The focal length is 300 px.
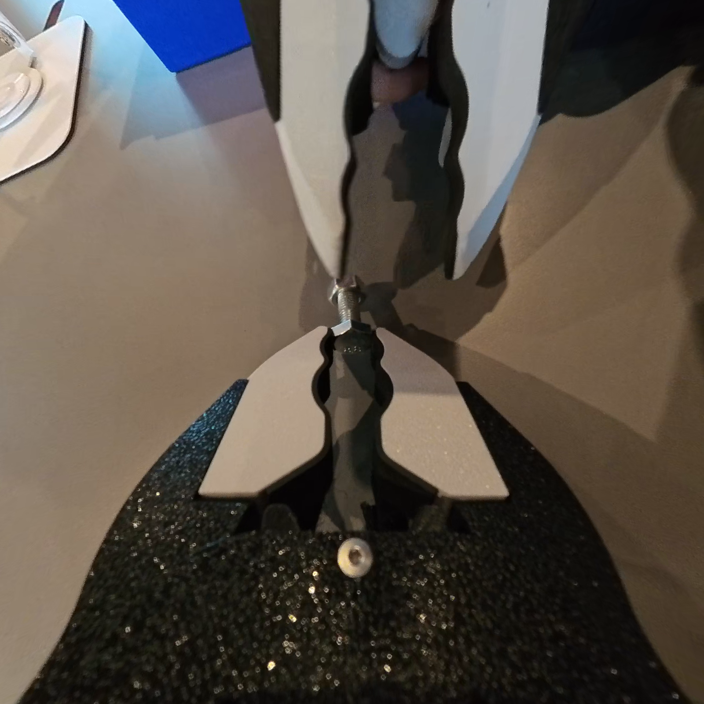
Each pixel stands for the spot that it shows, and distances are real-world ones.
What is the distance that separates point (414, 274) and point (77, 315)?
0.230 metres

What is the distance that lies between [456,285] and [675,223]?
97mm

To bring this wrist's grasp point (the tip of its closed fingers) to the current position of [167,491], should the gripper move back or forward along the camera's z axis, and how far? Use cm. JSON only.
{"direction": "back", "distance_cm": 8.1}

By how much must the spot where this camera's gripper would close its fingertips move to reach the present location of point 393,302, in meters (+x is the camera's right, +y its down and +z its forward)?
(0.022, -0.017, 0.010)

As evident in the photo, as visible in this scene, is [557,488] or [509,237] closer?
[557,488]

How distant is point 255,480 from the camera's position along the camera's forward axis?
66mm

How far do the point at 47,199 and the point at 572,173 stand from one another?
0.390 meters

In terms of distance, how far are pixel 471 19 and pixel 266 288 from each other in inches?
5.39

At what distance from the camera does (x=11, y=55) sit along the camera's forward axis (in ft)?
1.111

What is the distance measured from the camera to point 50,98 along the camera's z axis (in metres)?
0.296

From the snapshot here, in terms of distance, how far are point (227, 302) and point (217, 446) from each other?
12.6 centimetres

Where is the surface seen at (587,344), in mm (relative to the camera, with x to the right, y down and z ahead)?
(101, -3, 127)

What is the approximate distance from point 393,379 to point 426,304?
6.8 cm

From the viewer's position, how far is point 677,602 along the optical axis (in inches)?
3.89

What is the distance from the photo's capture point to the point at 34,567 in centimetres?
15.8

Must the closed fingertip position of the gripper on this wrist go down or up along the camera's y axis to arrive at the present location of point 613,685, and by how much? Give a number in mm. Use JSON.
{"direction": "down", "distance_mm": 52}

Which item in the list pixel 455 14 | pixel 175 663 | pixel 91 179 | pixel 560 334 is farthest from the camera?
pixel 91 179

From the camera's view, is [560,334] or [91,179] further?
[91,179]

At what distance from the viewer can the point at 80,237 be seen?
0.229 m

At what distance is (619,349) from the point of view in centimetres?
12.4

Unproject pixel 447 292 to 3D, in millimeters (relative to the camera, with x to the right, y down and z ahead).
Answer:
(48, -30, 149)

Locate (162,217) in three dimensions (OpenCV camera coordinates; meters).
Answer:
(-0.137, -0.097, 0.213)

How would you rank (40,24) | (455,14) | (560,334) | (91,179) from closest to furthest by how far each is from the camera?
(455,14) → (560,334) → (91,179) → (40,24)

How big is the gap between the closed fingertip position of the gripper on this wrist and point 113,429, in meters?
0.151

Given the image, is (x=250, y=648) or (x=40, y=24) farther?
(x=40, y=24)

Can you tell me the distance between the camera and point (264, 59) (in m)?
0.092

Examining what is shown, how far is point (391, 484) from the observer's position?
0.072 meters
